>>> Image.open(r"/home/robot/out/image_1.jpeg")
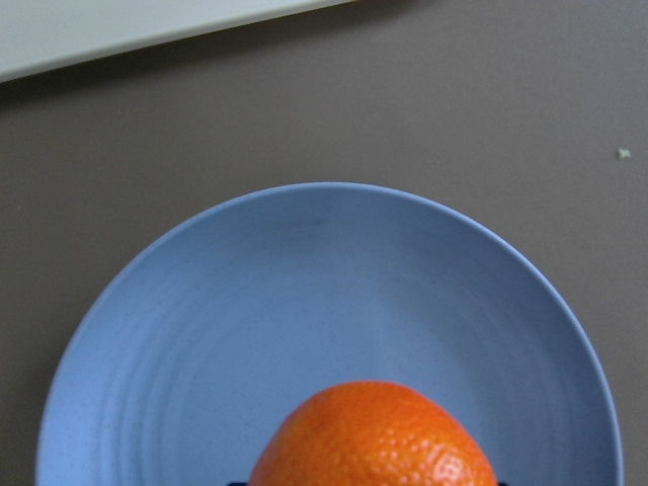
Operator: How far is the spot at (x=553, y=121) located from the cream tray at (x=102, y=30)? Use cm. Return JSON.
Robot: {"value_cm": 21.6}
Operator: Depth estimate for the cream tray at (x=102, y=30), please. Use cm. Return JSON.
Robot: {"value_cm": 21.7}
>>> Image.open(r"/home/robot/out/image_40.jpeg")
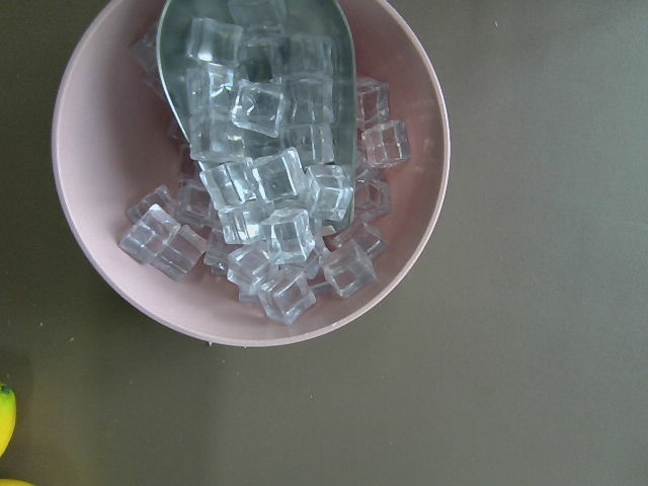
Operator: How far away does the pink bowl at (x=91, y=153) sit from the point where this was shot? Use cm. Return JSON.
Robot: {"value_cm": 25.6}
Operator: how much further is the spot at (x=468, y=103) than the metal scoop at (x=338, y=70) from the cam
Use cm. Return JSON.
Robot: {"value_cm": 9.2}
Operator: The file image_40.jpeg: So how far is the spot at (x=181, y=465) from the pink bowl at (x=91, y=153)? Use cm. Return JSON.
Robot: {"value_cm": 23.8}
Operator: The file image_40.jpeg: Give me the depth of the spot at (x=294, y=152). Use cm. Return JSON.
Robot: {"value_cm": 24.0}
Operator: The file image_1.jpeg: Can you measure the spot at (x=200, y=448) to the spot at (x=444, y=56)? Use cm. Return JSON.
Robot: {"value_cm": 21.3}
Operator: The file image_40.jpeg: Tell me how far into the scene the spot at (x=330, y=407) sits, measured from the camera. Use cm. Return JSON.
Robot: {"value_cm": 35.3}
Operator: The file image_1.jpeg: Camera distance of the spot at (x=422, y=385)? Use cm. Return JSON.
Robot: {"value_cm": 20.9}
